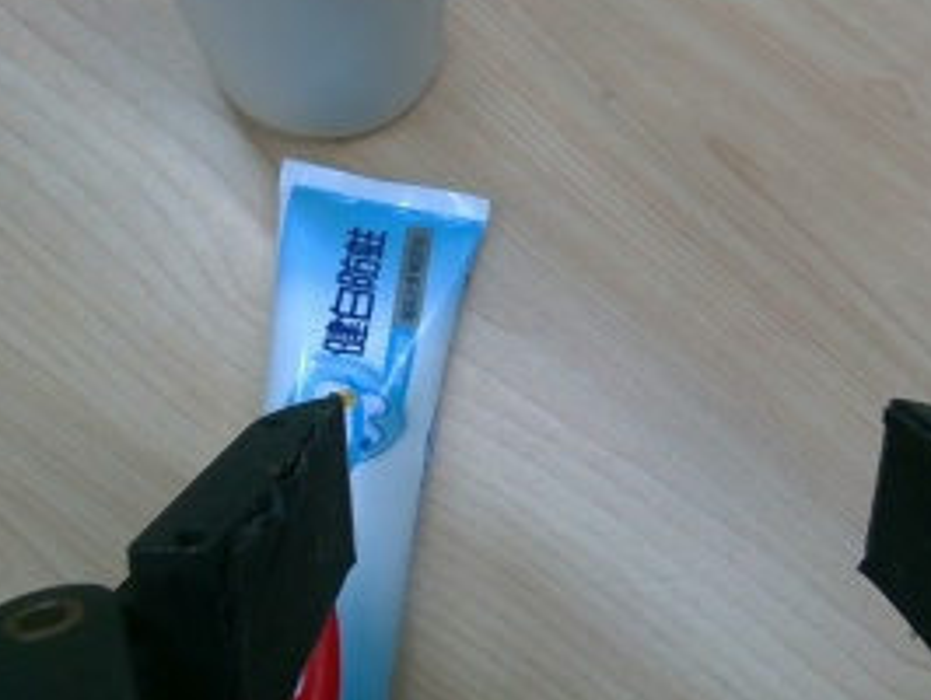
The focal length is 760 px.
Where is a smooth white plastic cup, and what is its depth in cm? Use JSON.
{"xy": [320, 43], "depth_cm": 17.7}
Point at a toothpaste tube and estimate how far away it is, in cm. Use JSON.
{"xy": [379, 239], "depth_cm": 20.8}
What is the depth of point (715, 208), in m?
0.24
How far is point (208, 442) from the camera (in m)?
0.20
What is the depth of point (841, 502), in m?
0.23
